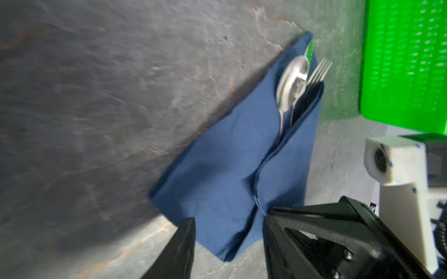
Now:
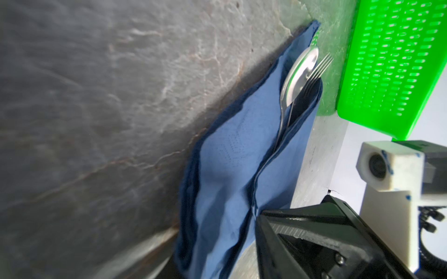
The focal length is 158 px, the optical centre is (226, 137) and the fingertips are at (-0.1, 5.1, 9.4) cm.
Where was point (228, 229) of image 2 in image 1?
[232, 213]
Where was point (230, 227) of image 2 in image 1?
[234, 212]
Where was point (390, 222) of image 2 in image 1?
[404, 219]
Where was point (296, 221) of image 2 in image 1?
[303, 216]
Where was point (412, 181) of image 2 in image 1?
[416, 173]
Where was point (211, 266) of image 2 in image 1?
[218, 245]
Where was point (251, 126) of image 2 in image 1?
[245, 126]
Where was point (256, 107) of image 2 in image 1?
[248, 111]
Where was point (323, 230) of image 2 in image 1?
[329, 225]
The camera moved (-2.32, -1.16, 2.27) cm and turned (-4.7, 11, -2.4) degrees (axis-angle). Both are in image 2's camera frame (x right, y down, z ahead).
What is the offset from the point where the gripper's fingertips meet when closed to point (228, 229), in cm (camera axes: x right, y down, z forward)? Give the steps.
Same point in image 1: (232, 213)
Lens distortion: small
With the camera's turn undone = (232, 213) rotated by (4.7, -11, 2.4) degrees = (199, 198)
Shift in y = 198 − 229 = -31 px
Pixels from centre = 198 − 137 = 61 px
Depth = (focal length × move down − pixels from centre × move ahead) / shift = (158 × (-1.16) − 61 × 2.27) / (-31) = (-183.28 − 138.47) / (-31) = -321.75 / (-31) = 10.4 cm
Right of the camera ≈ 0.2 cm
Down from the camera ≈ 5.7 cm
From the fingertips = (right, down, depth) − fingertips = (0.2, 5.7, 10.4) − (-0.1, 5.1, 9.4) = (0.3, 0.6, 1.0) cm
Between the fingers? maybe
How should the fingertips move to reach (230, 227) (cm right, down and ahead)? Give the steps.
Same point in image 1: (234, 212)
Lens distortion: small
With the camera's turn undone = (234, 212) rotated by (4.7, -11, 2.4) degrees = (201, 197)
Shift in y = 197 − 227 = -30 px
Pixels from centre = 197 − 137 = 60 px
Depth = (focal length × move down − pixels from centre × move ahead) / shift = (158 × (-1.16) − 60 × 2.27) / (-30) = (-183.28 − 136.2) / (-30) = -319.48 / (-30) = 10.6 cm
Right of the camera ≈ 0.3 cm
Down from the camera ≈ 5.7 cm
From the fingertips = (right, down, depth) − fingertips = (0.3, 5.7, 10.6) − (-0.1, 5.1, 9.4) = (0.4, 0.6, 1.2) cm
Between the fingers? maybe
